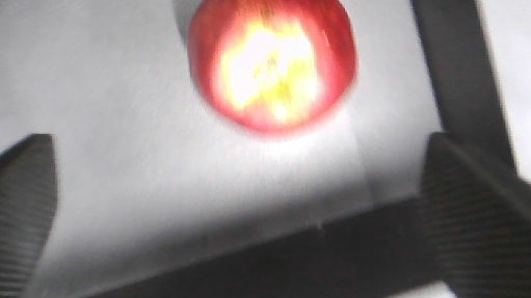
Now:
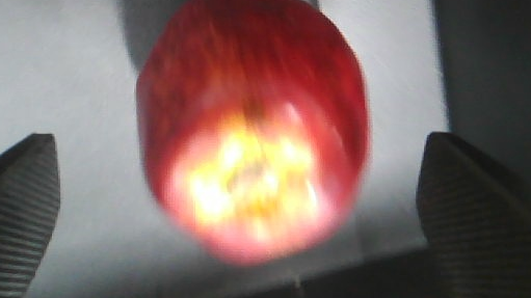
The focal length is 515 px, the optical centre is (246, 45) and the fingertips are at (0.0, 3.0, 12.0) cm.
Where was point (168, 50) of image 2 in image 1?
out of view
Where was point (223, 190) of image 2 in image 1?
[251, 76]
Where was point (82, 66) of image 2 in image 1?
[144, 41]
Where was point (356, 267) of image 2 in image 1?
[368, 212]
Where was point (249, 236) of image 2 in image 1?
[270, 115]
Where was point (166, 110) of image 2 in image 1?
[211, 26]
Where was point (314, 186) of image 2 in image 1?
[312, 72]
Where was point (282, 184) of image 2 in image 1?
[290, 70]
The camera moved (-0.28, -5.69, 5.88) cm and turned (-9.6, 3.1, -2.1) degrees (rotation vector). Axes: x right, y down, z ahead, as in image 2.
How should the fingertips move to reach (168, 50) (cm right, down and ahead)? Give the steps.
In image 1: out of view, so can't triangulate
Depth by eye ≈ 15.1 cm
Right of the camera = (x - centre x) * depth / focal length = (168 - 246) * 15.1 / 515 = -2.3 cm
Down from the camera = (y - centre y) * depth / focal length = (50 - 45) * 15.1 / 515 = 0.1 cm
From the fingertips = (right, down, depth) - fingertips = (-2.3, 0.1, 15.1) - (0.0, 3.0, 12.0) = (-2.3, -2.9, 3.1) cm
Would the fingertips close on that exact spot? no
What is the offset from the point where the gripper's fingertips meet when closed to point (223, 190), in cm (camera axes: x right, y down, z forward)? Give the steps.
In image 1: (251, 76)
Lens distortion: small
Without the rotation = (251, 76) rotated by (9.6, -3.1, 2.1) degrees = (223, -11)
Disparity in y = -11 - 190 = -201 px
Pixels from centre = -11 - 45 = -56 px
Depth = (focal length * move down - pixels from centre * move ahead) / disparity = (515 * (-5.69) - (-56) * 5.88) / (-201) = (-2930.35 - (-329.28)) / (-201) = -2601.07 / (-201) = 12.9 cm
Right of the camera = (x - centre x) * depth / focal length = (223 - 246) * 12.9 / 515 = -0.6 cm
Down from the camera = (y - centre y) * depth / focal length = (190 - 45) * 12.9 / 515 = 3.6 cm
From the fingertips = (right, down, depth) - fingertips = (-0.6, 3.6, 12.9) - (0.0, 3.0, 12.0) = (-0.6, 0.6, 0.9) cm
Would the fingertips close on that exact spot? maybe
